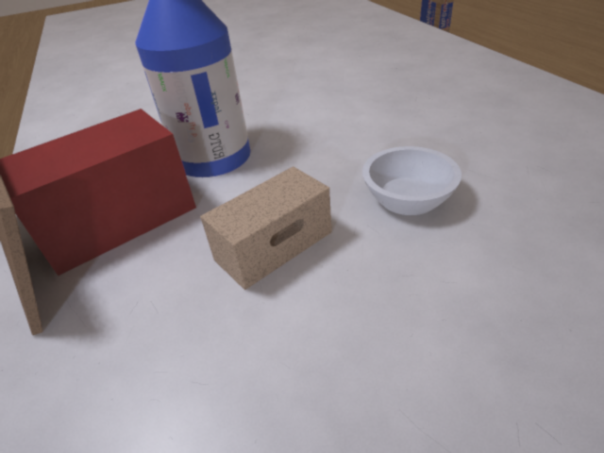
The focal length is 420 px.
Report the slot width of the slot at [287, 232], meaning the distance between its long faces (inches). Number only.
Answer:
0.4
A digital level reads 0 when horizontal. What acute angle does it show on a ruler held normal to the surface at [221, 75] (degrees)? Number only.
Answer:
0
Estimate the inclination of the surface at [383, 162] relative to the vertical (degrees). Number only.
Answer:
23
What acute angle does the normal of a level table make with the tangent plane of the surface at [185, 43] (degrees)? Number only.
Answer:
33
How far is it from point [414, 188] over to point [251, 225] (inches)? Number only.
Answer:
5.4
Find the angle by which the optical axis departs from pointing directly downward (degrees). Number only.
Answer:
49
